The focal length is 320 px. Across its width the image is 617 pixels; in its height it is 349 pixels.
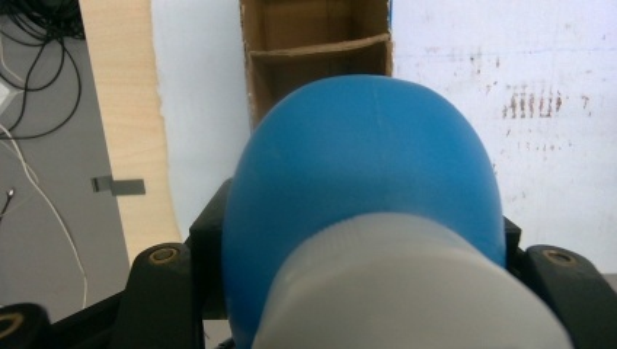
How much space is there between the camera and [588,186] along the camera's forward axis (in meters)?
0.40

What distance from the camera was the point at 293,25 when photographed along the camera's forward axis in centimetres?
35.6

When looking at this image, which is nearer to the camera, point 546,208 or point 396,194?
point 396,194

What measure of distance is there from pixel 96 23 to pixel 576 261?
0.47 metres

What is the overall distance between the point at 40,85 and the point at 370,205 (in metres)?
1.32

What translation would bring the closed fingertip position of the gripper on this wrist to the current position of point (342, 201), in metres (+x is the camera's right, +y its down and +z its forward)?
(-0.001, -0.001, -0.037)

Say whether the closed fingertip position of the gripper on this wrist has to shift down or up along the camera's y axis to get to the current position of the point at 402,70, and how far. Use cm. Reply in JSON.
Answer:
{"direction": "up", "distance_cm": 12.9}

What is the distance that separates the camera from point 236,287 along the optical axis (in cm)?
8.3

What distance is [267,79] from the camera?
0.985ft

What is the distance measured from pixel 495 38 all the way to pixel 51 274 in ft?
5.01

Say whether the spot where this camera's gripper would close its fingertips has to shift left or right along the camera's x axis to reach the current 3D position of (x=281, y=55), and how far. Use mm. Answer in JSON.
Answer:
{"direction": "left", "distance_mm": 28}

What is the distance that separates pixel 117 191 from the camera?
0.42 m

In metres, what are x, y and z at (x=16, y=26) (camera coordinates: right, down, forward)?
(-0.896, -0.456, 0.968)

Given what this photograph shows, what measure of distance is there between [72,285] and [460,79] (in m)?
1.45

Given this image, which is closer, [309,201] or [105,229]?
[309,201]

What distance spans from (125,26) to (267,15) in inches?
6.59

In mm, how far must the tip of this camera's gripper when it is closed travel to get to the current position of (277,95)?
277

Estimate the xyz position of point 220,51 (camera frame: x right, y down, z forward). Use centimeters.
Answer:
(-10.2, -14.3, 36.5)

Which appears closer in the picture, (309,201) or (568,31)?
(309,201)

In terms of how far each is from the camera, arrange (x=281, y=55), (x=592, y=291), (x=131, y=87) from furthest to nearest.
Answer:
(x=131, y=87), (x=281, y=55), (x=592, y=291)

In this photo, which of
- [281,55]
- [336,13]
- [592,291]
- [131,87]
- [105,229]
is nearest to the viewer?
[592,291]

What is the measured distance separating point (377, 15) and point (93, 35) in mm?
338

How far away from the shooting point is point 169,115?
385mm

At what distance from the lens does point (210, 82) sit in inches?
14.73

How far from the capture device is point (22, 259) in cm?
115.8

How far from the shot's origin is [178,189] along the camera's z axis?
1.346 feet

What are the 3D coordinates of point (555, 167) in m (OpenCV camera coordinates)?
(0.313, -0.009, 0.397)
